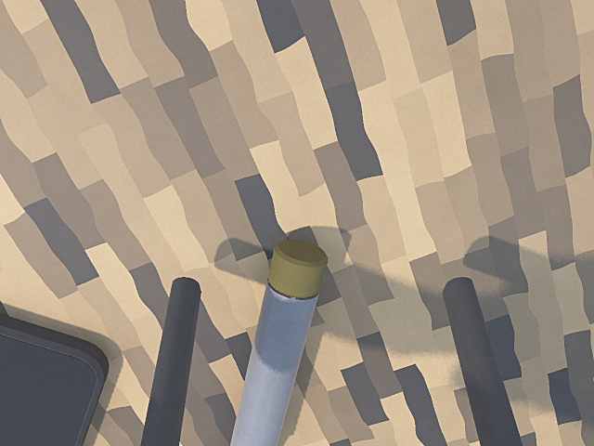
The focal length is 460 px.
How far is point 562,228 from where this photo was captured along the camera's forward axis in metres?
0.142

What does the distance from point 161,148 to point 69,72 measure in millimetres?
30

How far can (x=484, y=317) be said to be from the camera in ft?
0.504

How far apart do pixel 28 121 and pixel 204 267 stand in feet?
0.208

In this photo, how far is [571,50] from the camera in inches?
4.80

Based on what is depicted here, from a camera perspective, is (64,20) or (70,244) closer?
(64,20)

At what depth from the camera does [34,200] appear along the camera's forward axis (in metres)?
0.132

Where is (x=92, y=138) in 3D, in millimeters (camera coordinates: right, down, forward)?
(-57, -23, 126)

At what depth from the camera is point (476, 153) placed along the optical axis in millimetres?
132

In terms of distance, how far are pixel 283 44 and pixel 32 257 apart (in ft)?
0.323

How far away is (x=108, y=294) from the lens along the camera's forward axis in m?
0.145

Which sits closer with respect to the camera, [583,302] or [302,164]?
[302,164]

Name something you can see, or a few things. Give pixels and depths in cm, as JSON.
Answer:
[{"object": "marker", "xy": [278, 341], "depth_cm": 13.5}]

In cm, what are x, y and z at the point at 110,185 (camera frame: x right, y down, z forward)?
(-5.4, -1.1, 13.2)

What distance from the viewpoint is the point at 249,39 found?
0.118 meters

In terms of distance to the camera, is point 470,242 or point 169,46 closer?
point 169,46

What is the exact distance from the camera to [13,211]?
13.4 centimetres

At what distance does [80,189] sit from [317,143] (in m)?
0.070
